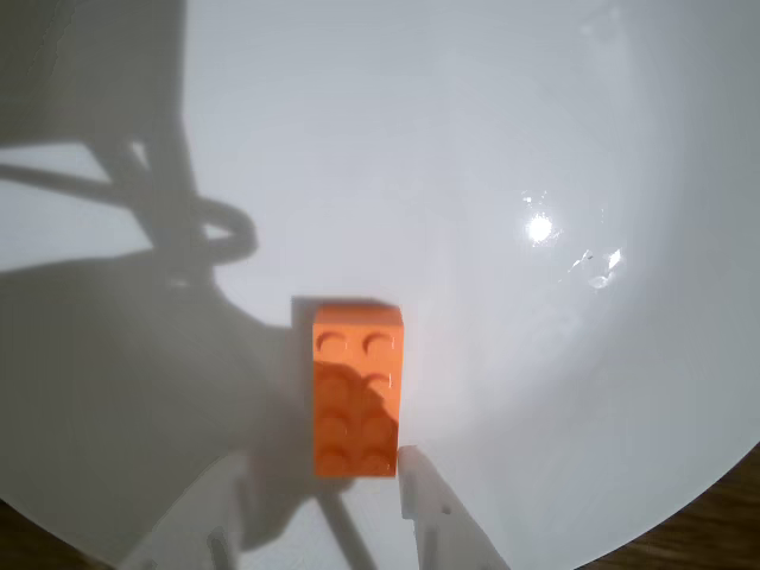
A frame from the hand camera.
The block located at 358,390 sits 3.4 in from the camera.
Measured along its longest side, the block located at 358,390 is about 1.5 in.
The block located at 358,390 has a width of 0.7 in.
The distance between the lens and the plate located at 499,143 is 3.2 in.
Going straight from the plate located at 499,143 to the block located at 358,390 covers 2.3 in.
